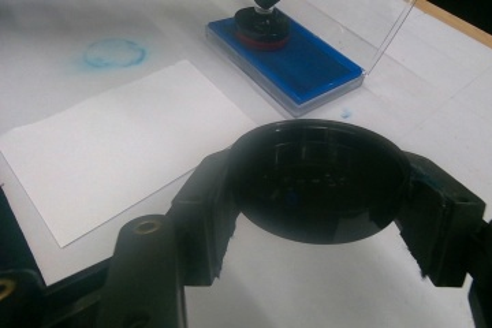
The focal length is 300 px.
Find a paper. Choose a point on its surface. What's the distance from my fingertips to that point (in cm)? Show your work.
Where the fingertips would meet: at (312, 181), depth ≈ 11.2 cm
Paper: at (123, 144), depth ≈ 20.3 cm
Ahead = object depth − fingertip depth = 20.3 − 11.2 = 9.1 cm
Right of the fingertips ≈ -12.2 cm
Down from the fingertips ≈ -2.0 cm
Straight-line distance = √(ahead² + right² + down²) = √(9.1² + (-12.2)² + (-2.0)²) = 15.4 cm
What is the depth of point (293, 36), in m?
0.295
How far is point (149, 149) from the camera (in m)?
0.203
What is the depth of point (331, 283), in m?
0.166
